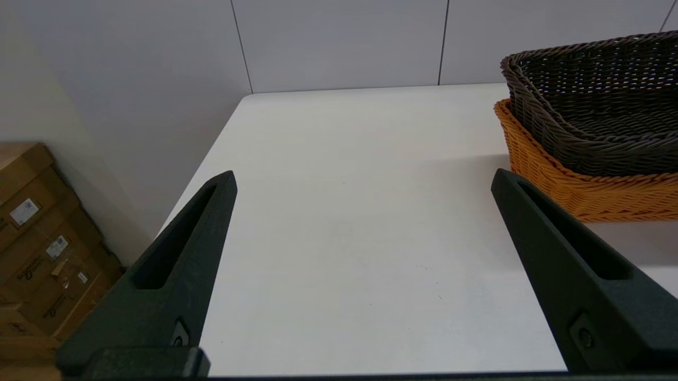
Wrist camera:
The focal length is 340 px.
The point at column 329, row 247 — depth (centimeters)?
38.4 cm

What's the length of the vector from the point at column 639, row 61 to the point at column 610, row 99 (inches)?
2.1 in

